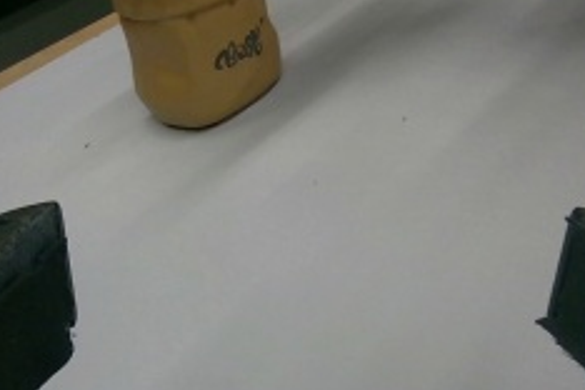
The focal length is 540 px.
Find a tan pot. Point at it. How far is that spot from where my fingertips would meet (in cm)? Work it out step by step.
Where the fingertips would meet: pixel (321, 283), depth ~ 11.2 cm
Tan pot: pixel (196, 26), depth ~ 25.8 cm
Ahead = object depth - fingertip depth = 25.8 - 11.2 = 14.6 cm
Right of the fingertips ~ -4.6 cm
Down from the fingertips ~ -11.4 cm
Total distance = sqrt(ahead**2 + right**2 + down**2) = sqrt(14.6**2 + (-4.6)**2 + (-11.4)**2) = 19.1 cm
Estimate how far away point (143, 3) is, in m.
0.253
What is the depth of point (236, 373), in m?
0.175
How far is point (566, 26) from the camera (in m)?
0.294
